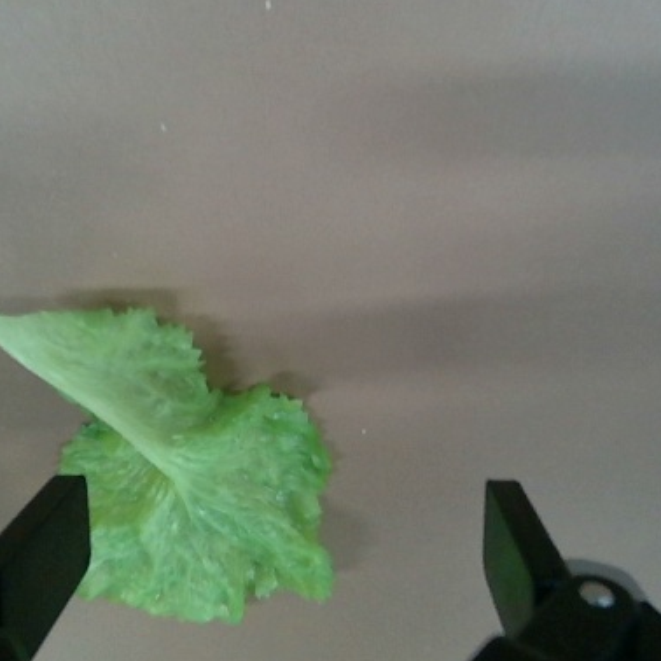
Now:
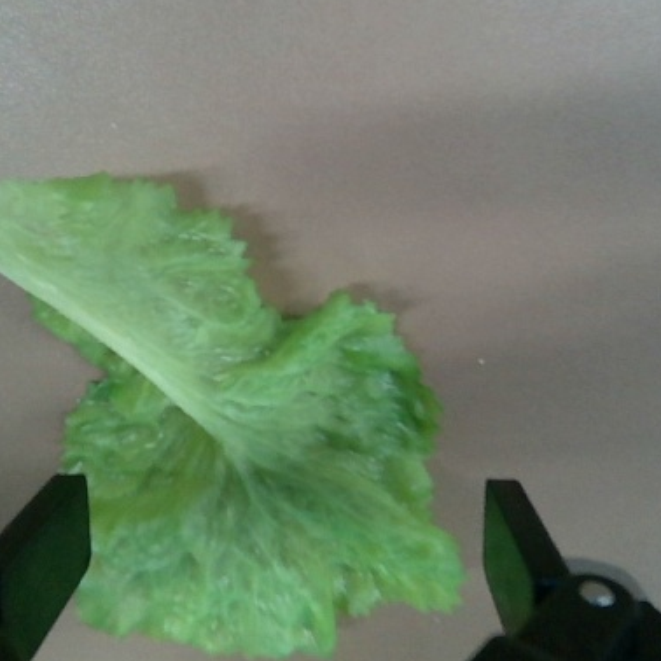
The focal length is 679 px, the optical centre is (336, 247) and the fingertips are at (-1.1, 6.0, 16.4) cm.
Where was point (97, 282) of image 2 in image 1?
[97, 377]
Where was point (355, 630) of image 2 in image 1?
[258, 607]
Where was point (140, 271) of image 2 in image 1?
[127, 369]
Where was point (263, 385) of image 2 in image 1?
[205, 446]
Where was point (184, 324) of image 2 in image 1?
[154, 402]
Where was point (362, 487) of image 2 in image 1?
[269, 514]
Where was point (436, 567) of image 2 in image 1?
[314, 572]
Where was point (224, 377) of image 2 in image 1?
[178, 437]
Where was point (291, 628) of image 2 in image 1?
[212, 603]
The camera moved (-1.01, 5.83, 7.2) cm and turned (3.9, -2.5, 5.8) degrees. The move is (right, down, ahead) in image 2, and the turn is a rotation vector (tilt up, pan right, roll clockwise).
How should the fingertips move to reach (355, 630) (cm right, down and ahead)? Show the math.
In image 1: (258, 607)
Lens distortion: small
Corrected for the turn = (258, 607) rotated by (-3.9, 2.5, -5.8) degrees = (326, 672)
Parallax in y = 672 - 630 = 42 px
Pixels from centre = 672 - 247 = 425 px
Depth = (focal length * move down - pixels from centre * move ahead) / parallax = (679 * 5.83 - 425 * 7.2) / 42 = (3958.57 - 3060) / 42 = 898.57 / 42 = 21.4 cm
Right of the camera = (x - centre x) * depth / focal length = (355 - 336) * 21.4 / 679 = 0.6 cm
Down from the camera = (y - centre y) * depth / focal length = (630 - 247) * 21.4 / 679 = 12.1 cm
From the fingertips = (right, down, depth) - fingertips = (0.6, 12.1, 21.4) - (-1.1, 6.0, 16.4) = (1.7, 6.1, 5.0) cm
Between the fingers? no
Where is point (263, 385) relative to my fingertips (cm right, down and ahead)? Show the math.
In image 1: (205, 446)
Lens distortion: small
Corrected for the turn = (205, 446) rotated by (-3.9, 2.5, -5.8) degrees = (256, 507)
Parallax in y = 507 - 385 = 122 px
Pixels from centre = 507 - 247 = 260 px
Depth = (focal length * move down - pixels from centre * move ahead) / parallax = (679 * 5.83 - 260 * 7.2) / 122 = (3958.57 - 1872) / 122 = 2086.57 / 122 = 17.1 cm
Right of the camera = (x - centre x) * depth / focal length = (263 - 336) * 17.1 / 679 = -1.8 cm
Down from the camera = (y - centre y) * depth / focal length = (385 - 247) * 17.1 / 679 = 3.5 cm
From the fingertips = (right, down, depth) - fingertips = (-1.8, 3.5, 17.1) - (-1.1, 6.0, 16.4) = (-0.7, -2.5, 0.7) cm
Between the fingers? no
